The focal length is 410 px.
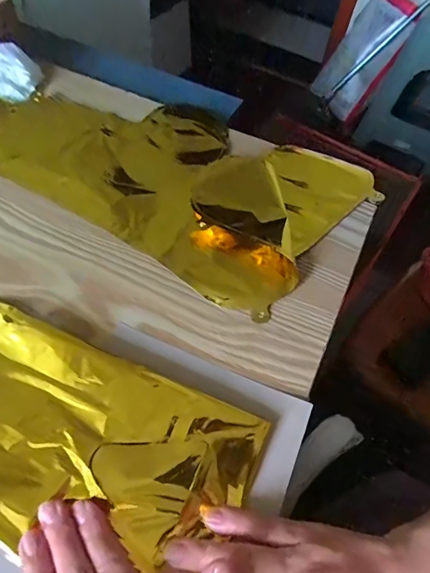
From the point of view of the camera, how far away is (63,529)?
23.8 cm

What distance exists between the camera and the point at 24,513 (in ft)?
0.81

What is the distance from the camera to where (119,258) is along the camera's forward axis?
1.223 feet

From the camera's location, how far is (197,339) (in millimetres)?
333

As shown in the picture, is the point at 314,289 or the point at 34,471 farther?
the point at 314,289

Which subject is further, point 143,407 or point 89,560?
point 143,407

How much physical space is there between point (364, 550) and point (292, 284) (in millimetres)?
201

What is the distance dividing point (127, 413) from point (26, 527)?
3.41 inches

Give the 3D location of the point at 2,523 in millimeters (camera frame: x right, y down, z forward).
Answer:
(-128, 143, 245)

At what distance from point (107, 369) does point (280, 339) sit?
139 millimetres

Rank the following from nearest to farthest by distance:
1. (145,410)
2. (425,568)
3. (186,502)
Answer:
(425,568), (186,502), (145,410)

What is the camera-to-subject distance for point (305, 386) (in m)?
0.32

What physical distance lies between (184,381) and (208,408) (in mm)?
34

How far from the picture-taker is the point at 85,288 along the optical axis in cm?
35.4

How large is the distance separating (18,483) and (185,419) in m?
0.11

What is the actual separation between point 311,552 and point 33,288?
28.0 cm

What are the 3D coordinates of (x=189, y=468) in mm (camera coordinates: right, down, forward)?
(-17, 120, 271)

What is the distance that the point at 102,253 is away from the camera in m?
0.38

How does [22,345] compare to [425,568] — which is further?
[22,345]

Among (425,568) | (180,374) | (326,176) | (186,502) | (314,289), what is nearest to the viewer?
(425,568)

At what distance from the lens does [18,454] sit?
0.882 feet

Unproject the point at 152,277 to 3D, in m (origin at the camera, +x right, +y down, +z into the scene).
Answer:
(-0.055, -0.008, 0.363)

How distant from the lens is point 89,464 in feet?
0.88
